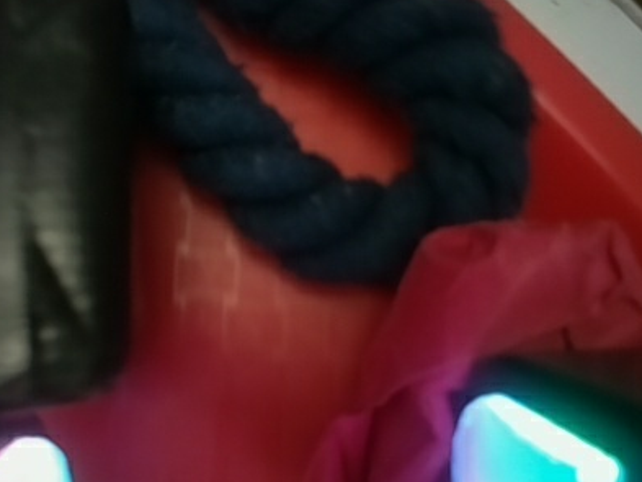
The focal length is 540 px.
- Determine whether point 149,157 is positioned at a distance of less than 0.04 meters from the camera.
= no
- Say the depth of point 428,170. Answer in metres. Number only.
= 0.087
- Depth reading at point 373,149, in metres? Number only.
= 0.098
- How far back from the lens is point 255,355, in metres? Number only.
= 0.091
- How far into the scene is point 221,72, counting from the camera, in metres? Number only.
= 0.087
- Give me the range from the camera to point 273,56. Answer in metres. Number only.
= 0.097
